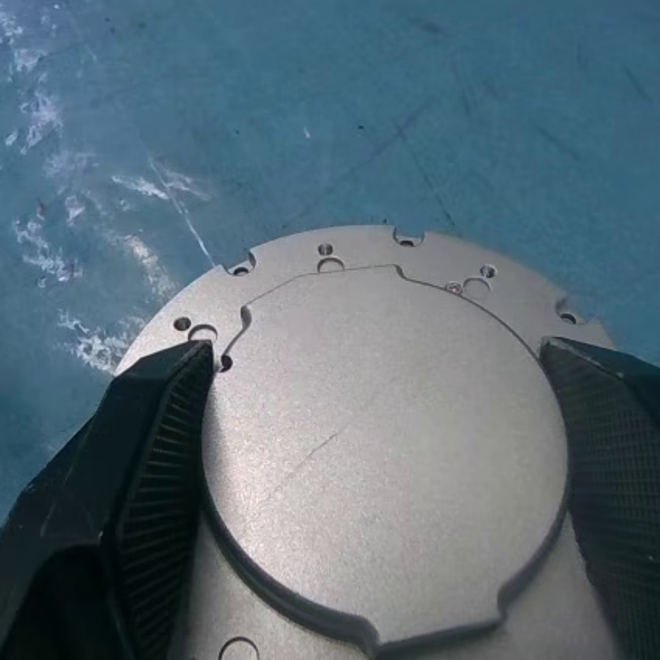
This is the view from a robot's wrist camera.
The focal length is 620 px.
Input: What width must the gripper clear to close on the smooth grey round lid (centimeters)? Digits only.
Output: 5.2
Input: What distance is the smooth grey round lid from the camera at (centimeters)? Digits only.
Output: 9.0
